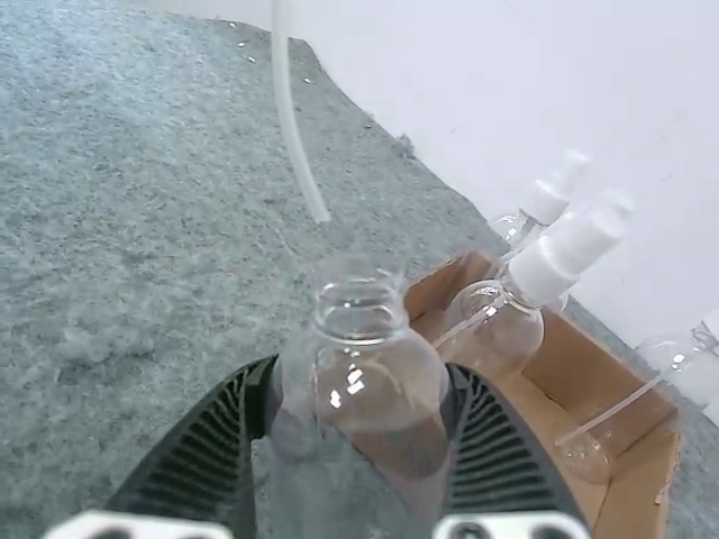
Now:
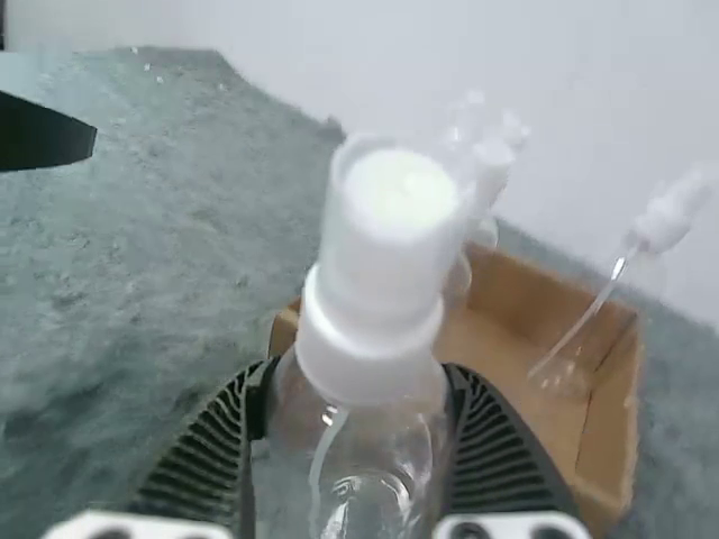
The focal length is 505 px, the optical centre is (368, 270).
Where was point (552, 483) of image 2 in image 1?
on the gripper
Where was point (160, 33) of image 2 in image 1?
[258, 15]
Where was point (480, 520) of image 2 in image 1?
on the gripper
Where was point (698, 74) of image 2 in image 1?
out of view
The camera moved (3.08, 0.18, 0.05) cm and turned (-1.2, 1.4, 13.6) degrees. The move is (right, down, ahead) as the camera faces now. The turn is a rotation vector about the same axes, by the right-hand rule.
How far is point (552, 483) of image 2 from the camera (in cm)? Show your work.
Match in image 1: it moves with the camera, so can't triangulate
Depth ≈ 8.5 cm
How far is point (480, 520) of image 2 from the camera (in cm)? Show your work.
Match in image 1: it moves with the camera, so can't triangulate
Depth ≈ 7.5 cm
